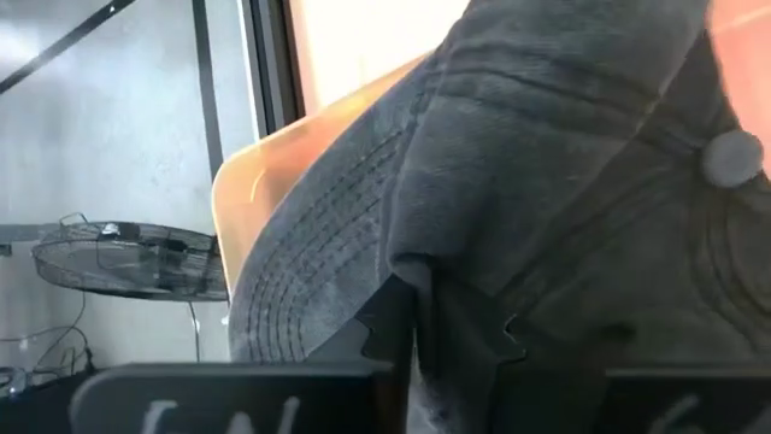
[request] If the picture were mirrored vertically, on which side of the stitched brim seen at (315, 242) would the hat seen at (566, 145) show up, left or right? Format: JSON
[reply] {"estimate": "right"}
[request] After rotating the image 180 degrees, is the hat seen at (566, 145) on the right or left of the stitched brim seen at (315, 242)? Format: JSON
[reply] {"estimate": "left"}
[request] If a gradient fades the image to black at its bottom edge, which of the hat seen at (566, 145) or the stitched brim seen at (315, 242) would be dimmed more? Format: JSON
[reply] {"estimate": "the stitched brim"}
